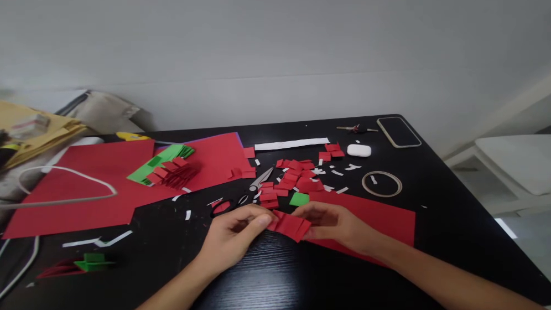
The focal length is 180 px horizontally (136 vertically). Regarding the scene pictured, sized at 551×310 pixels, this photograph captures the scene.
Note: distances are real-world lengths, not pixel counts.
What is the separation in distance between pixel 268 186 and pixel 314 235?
0.191 m

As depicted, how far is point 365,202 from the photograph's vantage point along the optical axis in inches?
13.66

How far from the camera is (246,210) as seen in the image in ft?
0.834

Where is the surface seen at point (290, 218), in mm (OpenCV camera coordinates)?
(23, 127, 255)

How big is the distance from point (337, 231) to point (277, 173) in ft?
0.764

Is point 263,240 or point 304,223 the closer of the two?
point 304,223

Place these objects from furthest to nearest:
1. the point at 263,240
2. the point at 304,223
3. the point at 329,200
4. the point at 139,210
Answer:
the point at 263,240, the point at 139,210, the point at 329,200, the point at 304,223

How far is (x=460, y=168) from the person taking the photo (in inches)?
48.18

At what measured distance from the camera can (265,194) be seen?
0.381 m

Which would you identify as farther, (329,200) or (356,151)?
(356,151)

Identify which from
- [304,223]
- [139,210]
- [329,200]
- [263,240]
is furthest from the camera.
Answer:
[263,240]

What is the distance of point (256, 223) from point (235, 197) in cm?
17.2

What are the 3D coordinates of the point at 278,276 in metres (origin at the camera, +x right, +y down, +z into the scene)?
(0.009, 0.505, 0.510)

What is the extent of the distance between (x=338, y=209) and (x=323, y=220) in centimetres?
4.1

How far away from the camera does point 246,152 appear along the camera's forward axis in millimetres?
483

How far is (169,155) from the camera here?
470 millimetres

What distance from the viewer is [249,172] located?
1.418 feet

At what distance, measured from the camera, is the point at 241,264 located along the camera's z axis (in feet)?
1.627

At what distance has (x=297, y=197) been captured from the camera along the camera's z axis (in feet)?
1.208

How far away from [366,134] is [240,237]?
1.540ft

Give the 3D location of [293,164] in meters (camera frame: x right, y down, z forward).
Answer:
(0.047, 0.033, 0.432)

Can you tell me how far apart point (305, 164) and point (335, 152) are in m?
0.095

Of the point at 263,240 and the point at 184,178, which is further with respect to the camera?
the point at 263,240
